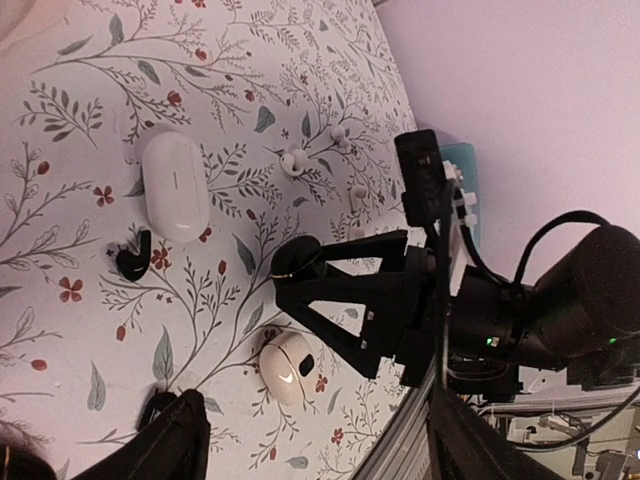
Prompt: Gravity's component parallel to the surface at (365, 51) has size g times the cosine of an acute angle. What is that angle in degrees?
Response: 90 deg

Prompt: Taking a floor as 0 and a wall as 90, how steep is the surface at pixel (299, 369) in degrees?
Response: 1 deg

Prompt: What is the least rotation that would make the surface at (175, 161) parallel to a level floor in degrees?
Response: 7 deg

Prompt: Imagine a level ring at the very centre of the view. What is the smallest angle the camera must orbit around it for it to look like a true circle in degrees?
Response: 54 deg

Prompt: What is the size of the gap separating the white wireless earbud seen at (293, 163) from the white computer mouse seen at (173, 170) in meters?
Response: 0.098 m

